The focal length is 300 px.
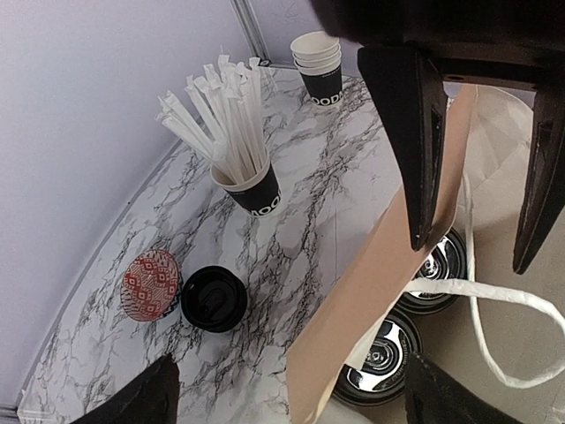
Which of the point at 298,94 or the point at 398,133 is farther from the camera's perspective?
the point at 298,94

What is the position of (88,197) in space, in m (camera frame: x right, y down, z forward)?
(-0.417, -0.043, 0.528)

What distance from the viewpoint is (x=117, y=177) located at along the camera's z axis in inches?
22.68

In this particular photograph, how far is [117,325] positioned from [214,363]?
214 millimetres

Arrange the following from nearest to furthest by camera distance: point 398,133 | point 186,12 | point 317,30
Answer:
point 398,133 → point 186,12 → point 317,30

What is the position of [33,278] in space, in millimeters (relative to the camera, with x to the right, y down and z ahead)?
(-530, 127, 457)

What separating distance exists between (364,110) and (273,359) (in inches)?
18.36

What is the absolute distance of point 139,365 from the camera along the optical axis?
0.404 metres

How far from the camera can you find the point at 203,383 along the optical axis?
368 millimetres

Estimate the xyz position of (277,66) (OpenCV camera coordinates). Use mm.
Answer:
(-28, -403, 727)

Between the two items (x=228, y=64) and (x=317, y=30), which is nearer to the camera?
(x=228, y=64)

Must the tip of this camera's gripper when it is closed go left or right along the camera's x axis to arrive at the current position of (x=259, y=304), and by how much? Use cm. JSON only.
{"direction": "left", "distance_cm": 4.2}

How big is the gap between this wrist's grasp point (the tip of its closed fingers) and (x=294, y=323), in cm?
30.3

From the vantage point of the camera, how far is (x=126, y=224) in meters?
0.568

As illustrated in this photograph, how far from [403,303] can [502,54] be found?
0.223m

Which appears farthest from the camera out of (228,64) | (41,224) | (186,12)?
(186,12)

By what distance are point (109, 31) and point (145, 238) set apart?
1.378 ft

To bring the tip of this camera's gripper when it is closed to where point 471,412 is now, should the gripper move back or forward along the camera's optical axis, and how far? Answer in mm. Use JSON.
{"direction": "back", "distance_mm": 40}

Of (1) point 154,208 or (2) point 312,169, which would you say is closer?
(2) point 312,169

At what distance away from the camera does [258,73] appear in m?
0.324

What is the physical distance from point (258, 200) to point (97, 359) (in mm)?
417

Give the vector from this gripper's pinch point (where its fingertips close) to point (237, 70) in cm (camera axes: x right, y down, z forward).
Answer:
(-5.6, -21.6, 20.7)

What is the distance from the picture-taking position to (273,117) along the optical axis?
23.63 inches

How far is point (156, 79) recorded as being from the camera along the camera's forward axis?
564mm

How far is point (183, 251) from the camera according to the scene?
1.612ft

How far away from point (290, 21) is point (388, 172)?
18.91 inches

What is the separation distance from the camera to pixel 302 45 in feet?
1.569
